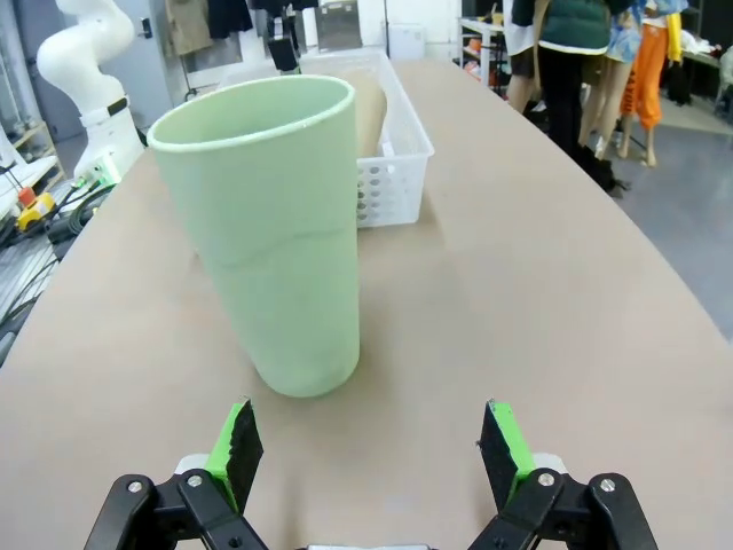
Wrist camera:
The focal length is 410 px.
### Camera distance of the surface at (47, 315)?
0.305m.

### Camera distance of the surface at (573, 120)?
1.679m.

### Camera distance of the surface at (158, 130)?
0.147m.

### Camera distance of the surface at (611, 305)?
0.270m.

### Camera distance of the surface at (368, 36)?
3.369m.

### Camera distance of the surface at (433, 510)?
0.182m.

